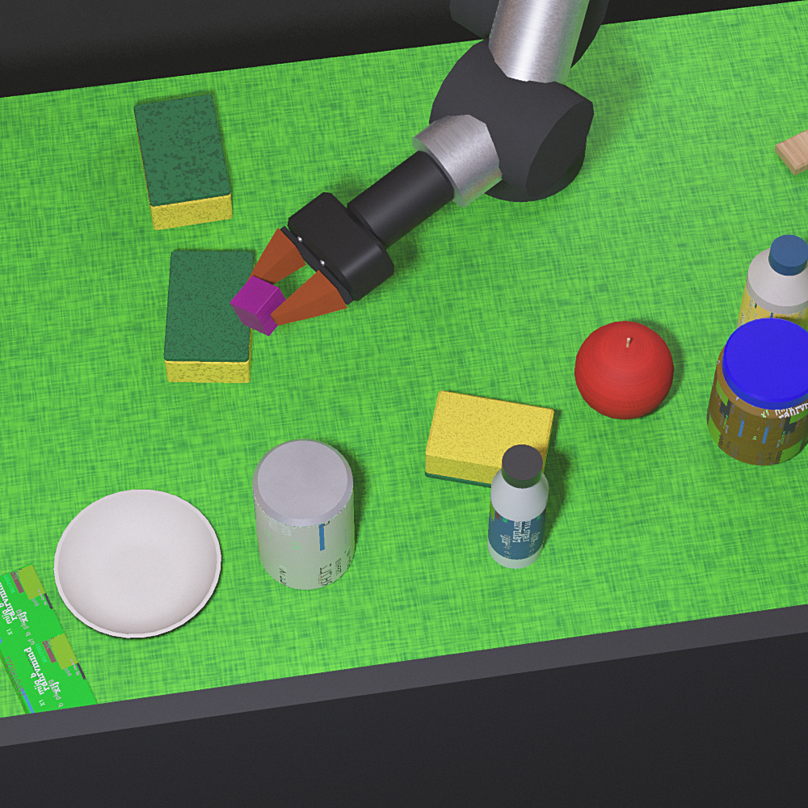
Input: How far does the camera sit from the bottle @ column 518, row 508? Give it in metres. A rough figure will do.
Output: 1.9 metres
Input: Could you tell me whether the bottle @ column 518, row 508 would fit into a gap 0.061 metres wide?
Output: Yes
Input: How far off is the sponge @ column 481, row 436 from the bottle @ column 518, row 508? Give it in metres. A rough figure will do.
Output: 0.1 metres
